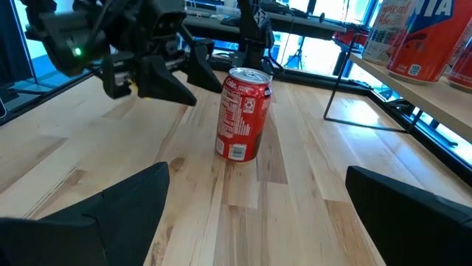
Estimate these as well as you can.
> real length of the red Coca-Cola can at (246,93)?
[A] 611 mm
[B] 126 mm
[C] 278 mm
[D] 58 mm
[B] 126 mm
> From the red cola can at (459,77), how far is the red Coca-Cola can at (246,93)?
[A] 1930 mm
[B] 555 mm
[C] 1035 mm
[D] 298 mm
[D] 298 mm
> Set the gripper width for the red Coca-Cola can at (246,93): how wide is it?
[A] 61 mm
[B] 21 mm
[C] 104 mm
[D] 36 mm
[A] 61 mm
